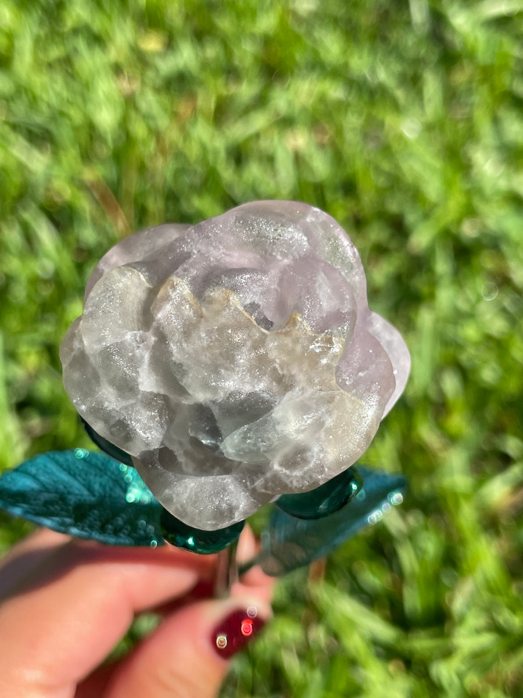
the teal painted leaf at 330,528-to-pixel 17,395 depth gap:
7.0 centimetres
farther one between the carved crystal rose at 233,357 and pixel 458,259:
pixel 458,259
dist pixel 17,395 to the teal painted leaf at 330,528:
10.4 centimetres
distance the carved crystal rose at 233,357 to pixel 518,461:
12.9 centimetres
range pixel 207,295 to pixel 458,259:
14.2 centimetres
range to pixel 518,461:
24.9 centimetres
pixel 207,295 depth:
14.7 centimetres
